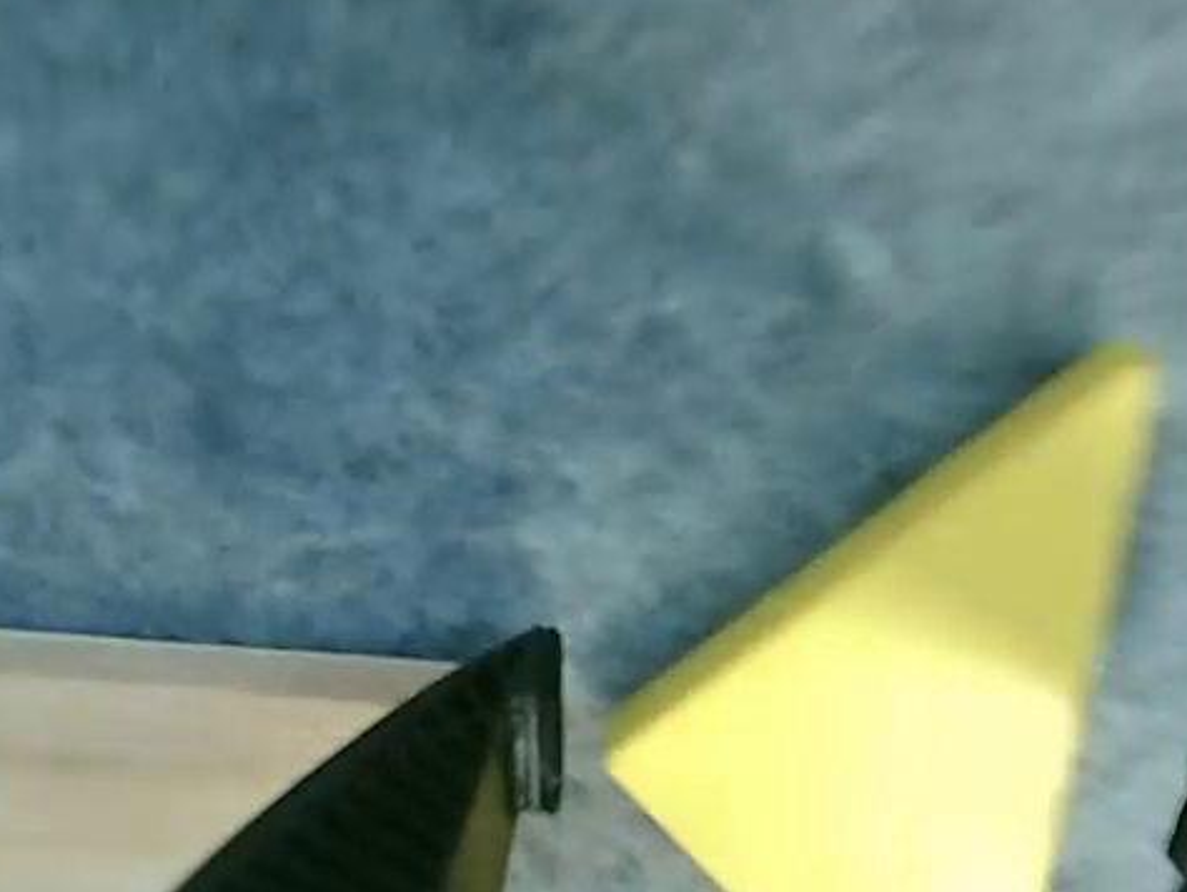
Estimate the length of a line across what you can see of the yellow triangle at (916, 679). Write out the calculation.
True span ≈ 4.0 cm
Edge pixels: (720, 634), (1081, 718)
Apparent span = √((1081 - 720)² + (718 - 634)²) = 371 px
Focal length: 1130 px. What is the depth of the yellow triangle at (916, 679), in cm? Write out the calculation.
Depth = focal length · true span / apparent span = 1130 · 4.0 / 371 = 12.2 cm
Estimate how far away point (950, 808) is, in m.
0.125
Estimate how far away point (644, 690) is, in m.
0.127
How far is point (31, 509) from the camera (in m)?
0.123
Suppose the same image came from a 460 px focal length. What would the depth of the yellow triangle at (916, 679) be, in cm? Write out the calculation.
Depth = focal length · true span / apparent span = 460 · 4.0 / 371 = 5.0 cm
